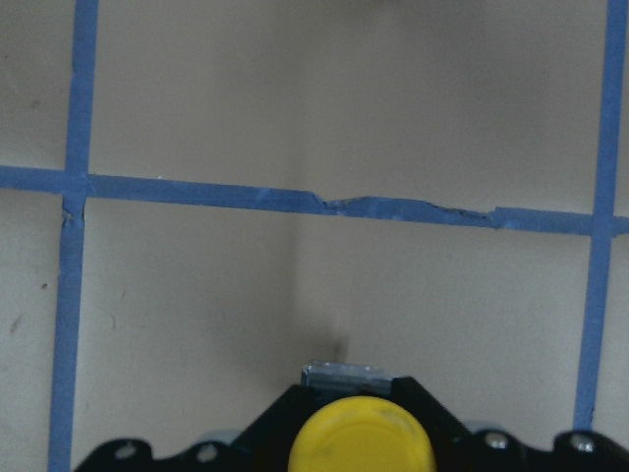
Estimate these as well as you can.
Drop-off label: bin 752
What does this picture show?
It shows a greyish-beige surface with strips of blue tape forming a grid, and a dark device with a rounded yellow part at the bottom edge.
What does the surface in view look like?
It is a plain greyish-beige surface marked with crossing lines of blue tape.
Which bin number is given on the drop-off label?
The label gives bin 752.
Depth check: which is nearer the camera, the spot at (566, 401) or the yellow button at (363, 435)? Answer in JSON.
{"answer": "yellow button at (363, 435)"}
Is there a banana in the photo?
No, there isn't.
